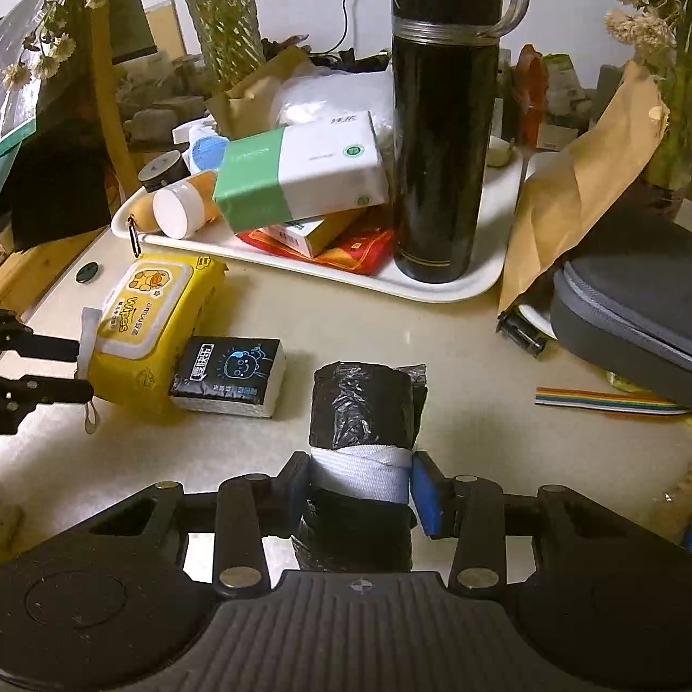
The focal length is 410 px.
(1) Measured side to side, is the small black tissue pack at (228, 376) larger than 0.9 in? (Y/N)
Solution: Y
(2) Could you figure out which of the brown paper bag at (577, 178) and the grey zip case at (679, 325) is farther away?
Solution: the brown paper bag
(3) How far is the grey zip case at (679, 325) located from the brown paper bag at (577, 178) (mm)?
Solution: approximately 121 mm
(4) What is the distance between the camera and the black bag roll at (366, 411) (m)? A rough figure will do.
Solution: approximately 0.14 m
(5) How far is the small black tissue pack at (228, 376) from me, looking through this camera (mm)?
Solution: approximately 249 mm
